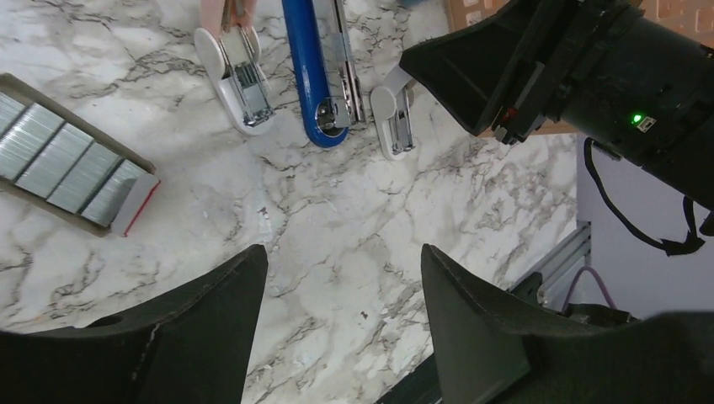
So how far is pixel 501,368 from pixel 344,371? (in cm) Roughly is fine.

27 centimeters

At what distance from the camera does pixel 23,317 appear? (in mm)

170 millimeters

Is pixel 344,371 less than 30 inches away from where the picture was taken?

yes

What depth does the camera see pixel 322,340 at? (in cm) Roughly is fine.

29 centimeters

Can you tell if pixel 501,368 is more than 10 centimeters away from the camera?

no

